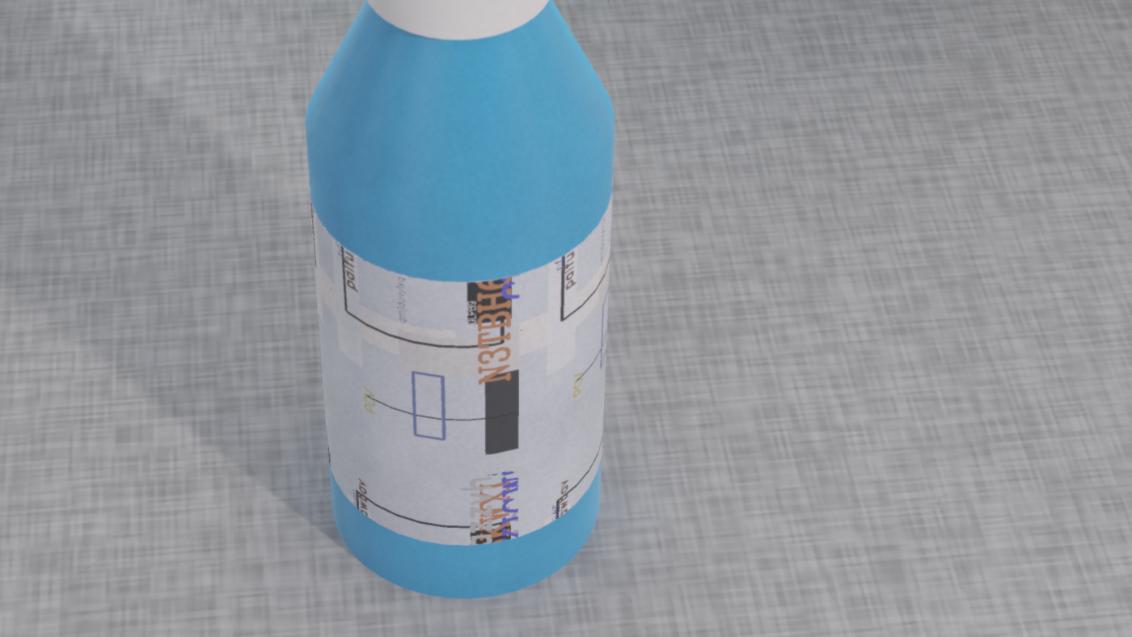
Q1. Point (x=13, y=243) is how far from the camera, in mm?
A1. 523

Q2. how far away is point (x=293, y=407) from the camera in this shot
Measure in mm.
A2. 490

Q3. What depth does the camera see point (x=53, y=105) at, in mm?
A3. 557

Q4. Which is nearest the camera out of point (x=324, y=53) and point (x=527, y=337)?
A4. point (x=527, y=337)

Q5. What's the camera's distance to point (x=479, y=555), in mm?
A5. 447

Q6. depth from camera for point (x=891, y=141)
Measure in mm.
A6. 553

Q7. If I drew a straight line from point (x=891, y=141) to point (x=53, y=105), how long would it be, in mm?
A7. 188

Q8. Point (x=293, y=407) to point (x=479, y=555), how far, in mm?
A8. 63

